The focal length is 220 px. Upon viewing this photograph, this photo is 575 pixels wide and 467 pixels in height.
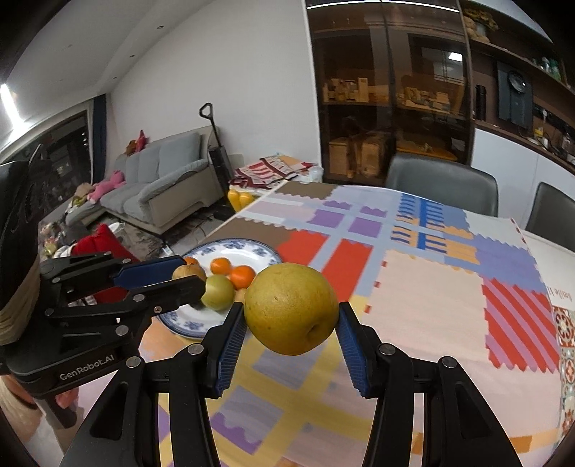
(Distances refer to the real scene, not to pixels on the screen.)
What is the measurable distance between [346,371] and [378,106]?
121.7 cm

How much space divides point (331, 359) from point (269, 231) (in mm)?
295

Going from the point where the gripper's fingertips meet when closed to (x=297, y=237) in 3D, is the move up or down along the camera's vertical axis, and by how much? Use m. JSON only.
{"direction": "up", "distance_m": 0.056}

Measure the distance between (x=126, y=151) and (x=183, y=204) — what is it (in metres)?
2.309

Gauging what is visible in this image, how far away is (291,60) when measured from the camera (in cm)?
117.7

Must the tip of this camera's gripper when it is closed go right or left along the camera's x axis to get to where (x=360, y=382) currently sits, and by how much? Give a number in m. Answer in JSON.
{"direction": "right", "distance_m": 0.024}

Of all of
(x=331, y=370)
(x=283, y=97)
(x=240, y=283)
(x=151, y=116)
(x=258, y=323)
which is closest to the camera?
(x=258, y=323)

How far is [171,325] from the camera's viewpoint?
0.260m

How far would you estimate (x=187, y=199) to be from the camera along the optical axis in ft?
6.022

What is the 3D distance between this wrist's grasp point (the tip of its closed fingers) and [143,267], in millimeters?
113

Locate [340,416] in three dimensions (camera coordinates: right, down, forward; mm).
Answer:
(49, 168, 169)

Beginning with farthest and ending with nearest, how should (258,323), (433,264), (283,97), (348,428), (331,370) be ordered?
(283,97), (433,264), (331,370), (348,428), (258,323)

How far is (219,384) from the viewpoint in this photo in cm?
6.6

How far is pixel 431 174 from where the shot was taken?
519 millimetres

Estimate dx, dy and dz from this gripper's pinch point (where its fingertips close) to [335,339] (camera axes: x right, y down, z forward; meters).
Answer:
(0.051, 0.073, 0.117)

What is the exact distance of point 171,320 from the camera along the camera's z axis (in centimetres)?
26.9

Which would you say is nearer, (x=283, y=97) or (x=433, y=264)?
(x=433, y=264)

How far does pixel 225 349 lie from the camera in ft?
0.262

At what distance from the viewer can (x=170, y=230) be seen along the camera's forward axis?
201.1 cm

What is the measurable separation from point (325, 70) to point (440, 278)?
4.029ft

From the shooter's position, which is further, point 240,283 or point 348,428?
point 240,283

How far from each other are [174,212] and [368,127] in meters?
1.665

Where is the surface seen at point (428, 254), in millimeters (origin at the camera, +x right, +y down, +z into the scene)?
(247, 13, 346)

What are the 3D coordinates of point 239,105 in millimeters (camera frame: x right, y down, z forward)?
(-445, -1224, 1592)

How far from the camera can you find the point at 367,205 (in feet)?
1.678

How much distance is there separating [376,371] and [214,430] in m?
0.207

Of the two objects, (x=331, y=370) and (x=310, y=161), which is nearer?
(x=331, y=370)
